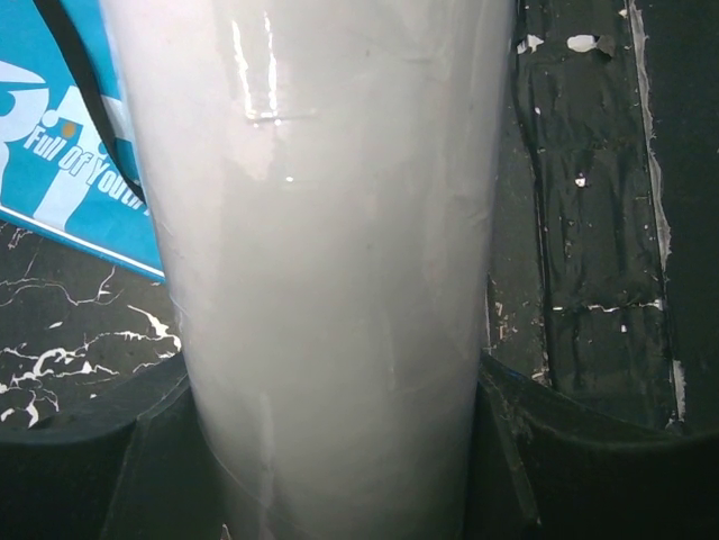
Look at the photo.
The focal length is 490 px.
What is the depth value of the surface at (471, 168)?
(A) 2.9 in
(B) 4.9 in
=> (A)
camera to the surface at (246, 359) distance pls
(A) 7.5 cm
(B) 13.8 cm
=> (A)
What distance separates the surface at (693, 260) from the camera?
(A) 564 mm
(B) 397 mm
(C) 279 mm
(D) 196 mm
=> (C)
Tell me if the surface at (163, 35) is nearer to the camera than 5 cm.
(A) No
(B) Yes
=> (A)
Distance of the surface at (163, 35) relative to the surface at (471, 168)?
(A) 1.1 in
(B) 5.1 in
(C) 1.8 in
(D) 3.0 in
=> (C)
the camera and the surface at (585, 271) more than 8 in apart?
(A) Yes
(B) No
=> (A)
